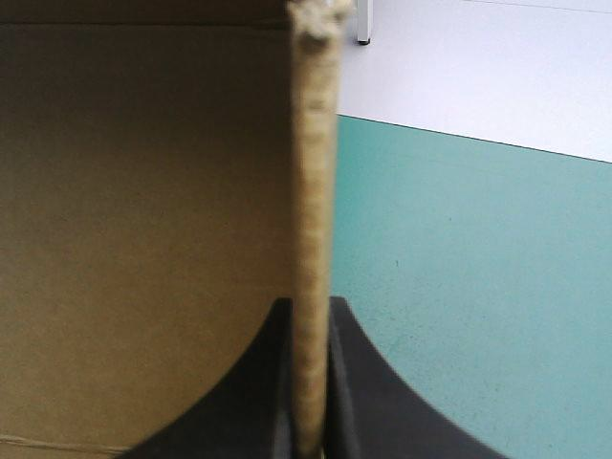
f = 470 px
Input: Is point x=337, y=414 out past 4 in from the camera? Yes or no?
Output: No
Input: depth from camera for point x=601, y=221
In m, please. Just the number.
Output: 0.555
